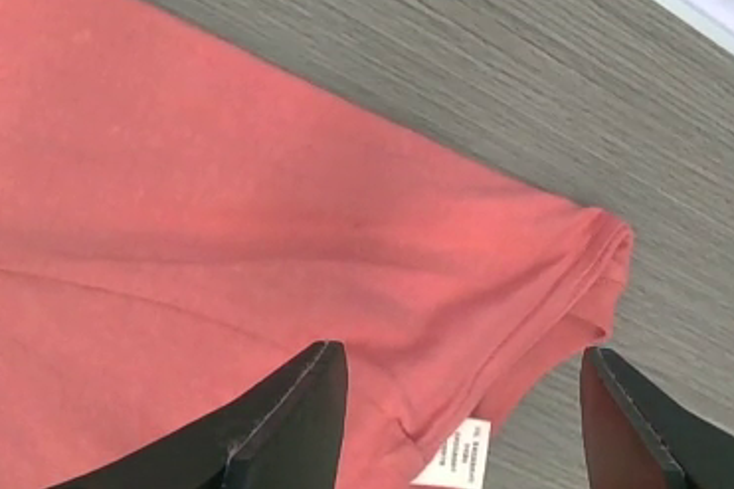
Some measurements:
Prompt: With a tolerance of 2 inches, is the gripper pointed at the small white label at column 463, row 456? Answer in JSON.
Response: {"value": false}

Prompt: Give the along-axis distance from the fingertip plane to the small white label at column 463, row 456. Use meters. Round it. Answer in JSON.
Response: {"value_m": 0.05}

